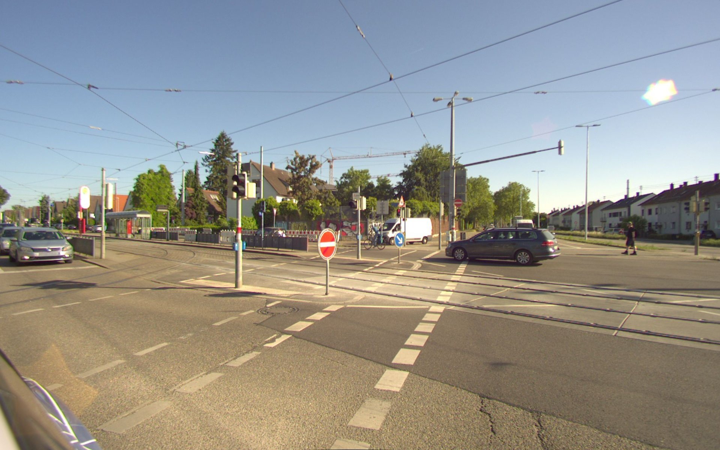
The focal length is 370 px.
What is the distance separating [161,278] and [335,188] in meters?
67.7

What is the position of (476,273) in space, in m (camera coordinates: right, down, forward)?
(4.10, 1.64, 12.55)

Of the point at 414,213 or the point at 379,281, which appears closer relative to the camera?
the point at 379,281

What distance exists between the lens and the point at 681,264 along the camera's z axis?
1479 centimetres

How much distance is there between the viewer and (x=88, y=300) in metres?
7.76

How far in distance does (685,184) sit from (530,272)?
8024 centimetres

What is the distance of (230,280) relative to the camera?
1053 centimetres

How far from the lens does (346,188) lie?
2986 inches

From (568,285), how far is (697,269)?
7445 millimetres

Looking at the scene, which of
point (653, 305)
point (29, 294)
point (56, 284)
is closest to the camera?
point (653, 305)

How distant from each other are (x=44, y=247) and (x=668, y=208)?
296ft

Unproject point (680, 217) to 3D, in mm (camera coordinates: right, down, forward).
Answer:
(57453, -1128, 66032)

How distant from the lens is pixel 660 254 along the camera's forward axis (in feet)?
66.6

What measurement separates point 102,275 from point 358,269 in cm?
841

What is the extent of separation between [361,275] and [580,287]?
6.07 metres

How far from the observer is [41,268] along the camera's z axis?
1402 centimetres

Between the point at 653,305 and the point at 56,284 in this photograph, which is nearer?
the point at 653,305

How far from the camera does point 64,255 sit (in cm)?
1503

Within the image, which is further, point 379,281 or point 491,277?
point 491,277

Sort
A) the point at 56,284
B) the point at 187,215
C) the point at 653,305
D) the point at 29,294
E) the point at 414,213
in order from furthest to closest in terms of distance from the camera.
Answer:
the point at 187,215
the point at 414,213
the point at 56,284
the point at 29,294
the point at 653,305

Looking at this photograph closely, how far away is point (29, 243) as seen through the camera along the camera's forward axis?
48.2 feet

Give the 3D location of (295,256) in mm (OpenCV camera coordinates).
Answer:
(-3061, 1645, 19426)

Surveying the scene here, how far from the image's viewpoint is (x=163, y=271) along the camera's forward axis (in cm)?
1309
